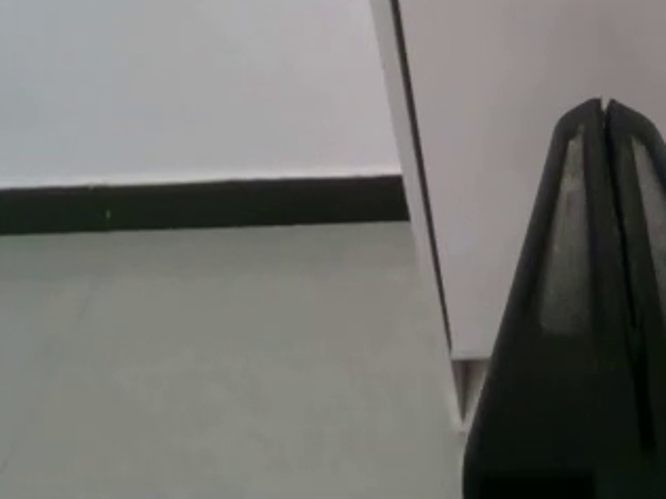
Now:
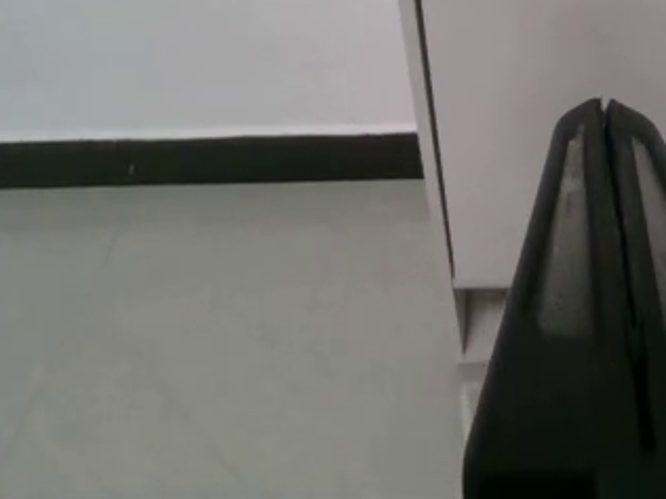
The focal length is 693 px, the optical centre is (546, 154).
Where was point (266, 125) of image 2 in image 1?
[249, 168]
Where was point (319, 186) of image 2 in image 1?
[307, 230]
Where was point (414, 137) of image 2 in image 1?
[399, 175]
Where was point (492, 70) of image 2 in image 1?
[485, 148]
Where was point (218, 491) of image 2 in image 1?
out of view
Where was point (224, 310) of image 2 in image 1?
[204, 371]
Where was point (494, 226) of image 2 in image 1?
[490, 304]
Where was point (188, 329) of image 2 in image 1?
[165, 393]
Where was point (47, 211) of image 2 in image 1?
[17, 261]
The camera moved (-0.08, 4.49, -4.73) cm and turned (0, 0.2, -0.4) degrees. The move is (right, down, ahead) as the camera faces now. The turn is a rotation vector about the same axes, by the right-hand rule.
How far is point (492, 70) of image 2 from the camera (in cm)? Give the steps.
Same point in image 1: (485, 148)
Lens distortion: small
With the camera's turn undone = (485, 148) rotated by (0, -0.2, 0.4) degrees = (483, 148)
Shift in y = 148 - 70 = 78 px
Pixels from centre = 148 - 154 = -6 px
Depth = (focal length * move down - pixels from centre * move ahead) / shift = (693 * 4.49 - (-6) * (-4.73)) / 78 = (3111.57 - 28.38) / 78 = 3083.19 / 78 = 39.5 cm
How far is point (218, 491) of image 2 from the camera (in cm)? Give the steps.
Same point in image 1: out of view, so can't triangulate
Depth: about 55.7 cm
